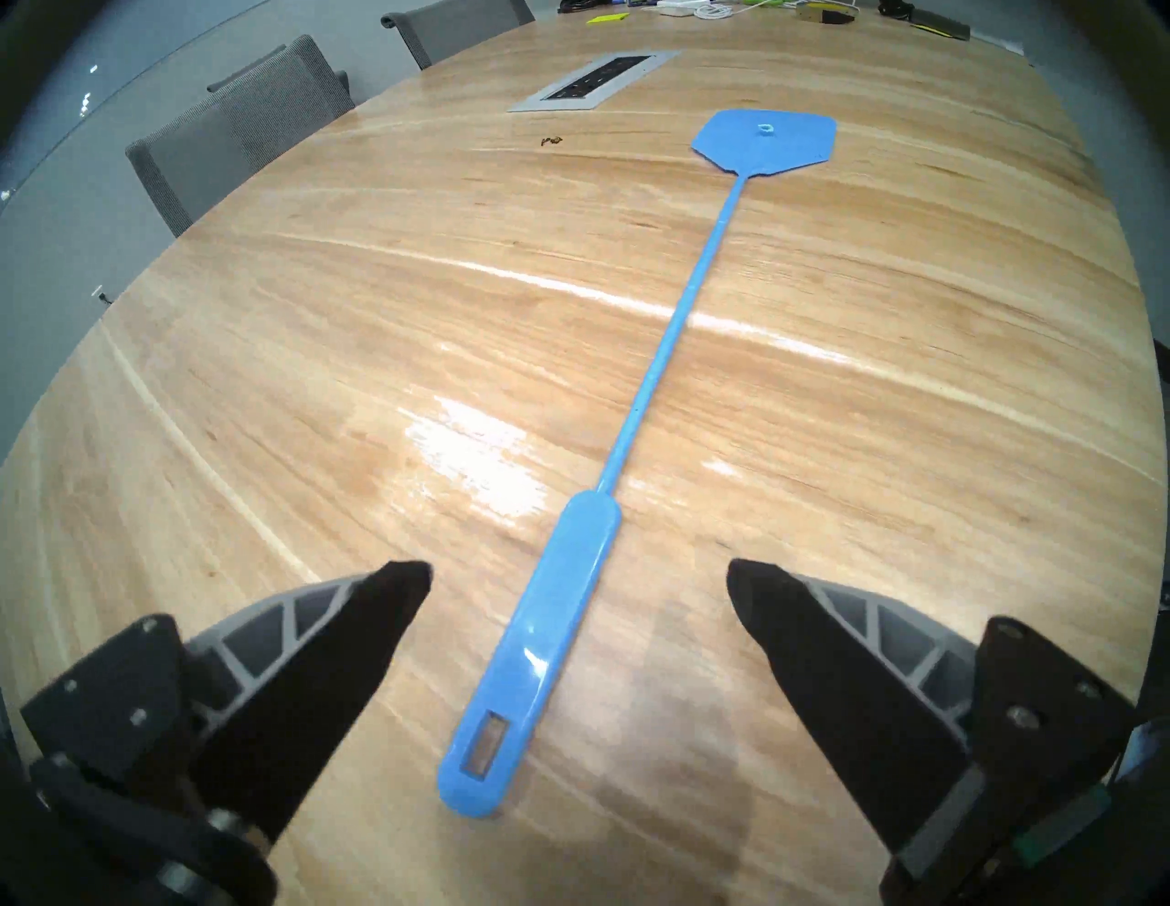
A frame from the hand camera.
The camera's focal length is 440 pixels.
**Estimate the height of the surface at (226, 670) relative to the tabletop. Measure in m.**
0.098 metres

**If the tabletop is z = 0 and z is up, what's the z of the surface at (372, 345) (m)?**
0.000 metres

